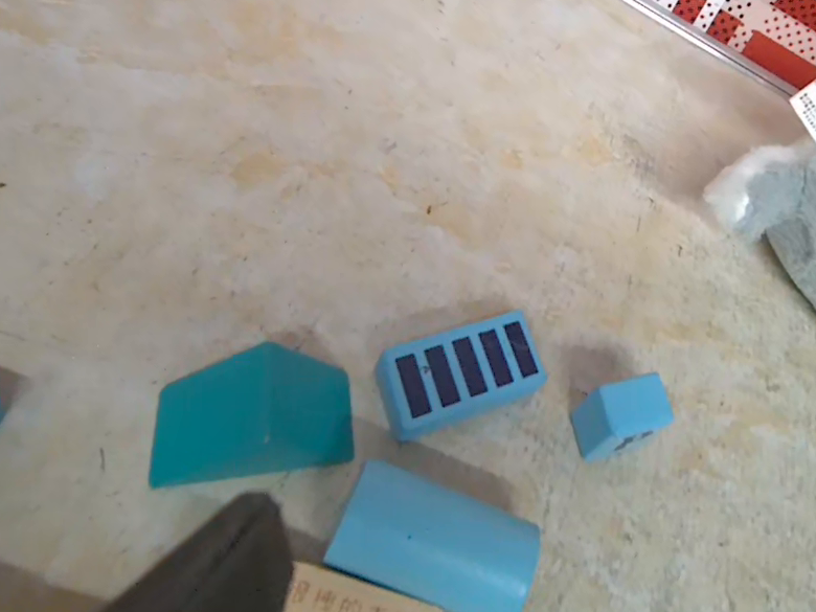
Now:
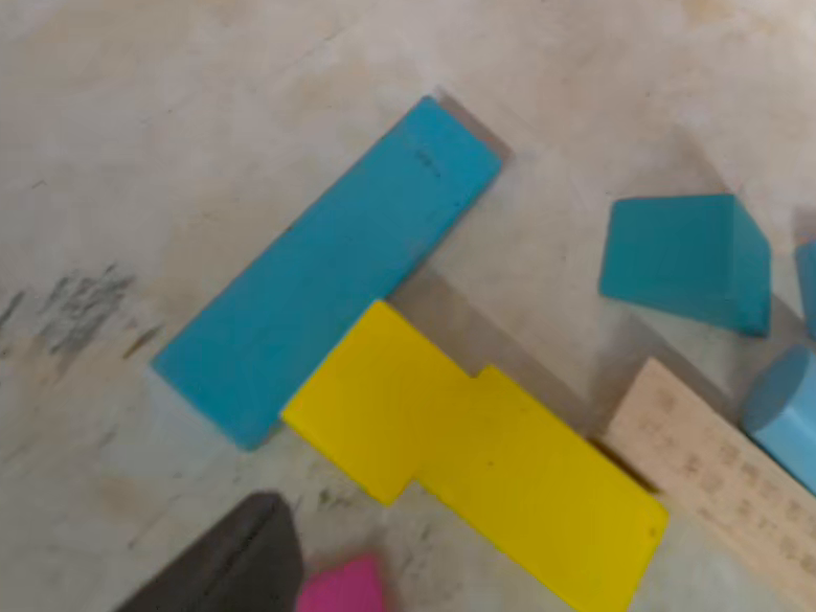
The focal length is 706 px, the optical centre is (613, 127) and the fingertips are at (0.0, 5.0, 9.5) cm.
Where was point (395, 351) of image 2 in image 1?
out of view
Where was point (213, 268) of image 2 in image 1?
out of view
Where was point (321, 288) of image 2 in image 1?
out of view
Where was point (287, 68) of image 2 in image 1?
out of view
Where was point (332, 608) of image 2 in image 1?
out of view
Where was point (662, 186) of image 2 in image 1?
[216, 356]
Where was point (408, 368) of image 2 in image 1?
out of view
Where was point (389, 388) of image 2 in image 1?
out of view
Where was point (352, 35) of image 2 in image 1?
out of view
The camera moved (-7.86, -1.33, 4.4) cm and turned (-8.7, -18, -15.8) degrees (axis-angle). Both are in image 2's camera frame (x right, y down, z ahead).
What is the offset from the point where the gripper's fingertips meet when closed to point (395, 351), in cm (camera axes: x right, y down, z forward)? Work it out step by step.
Match in image 1: out of view, so can't triangulate
Depth by eye ≈ 16.1 cm
Right of the camera ≈ -5.0 cm
Down from the camera ≈ 4.8 cm
From the fingertips = (right, down, depth) - fingertips = (-5.0, 4.8, 16.1) - (0.0, 5.0, 9.5) = (-5.0, -0.2, 6.6) cm
Between the fingers? no
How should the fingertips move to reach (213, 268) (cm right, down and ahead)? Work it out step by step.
Match in image 1: out of view, so can't triangulate
Depth by eye ≈ 18.1 cm
Right of the camera ≈ -10.3 cm
Down from the camera ≈ 3.4 cm
From the fingertips = (right, down, depth) - fingertips = (-10.3, 3.4, 18.1) - (0.0, 5.0, 9.5) = (-10.3, -1.6, 8.6) cm
Between the fingers? no
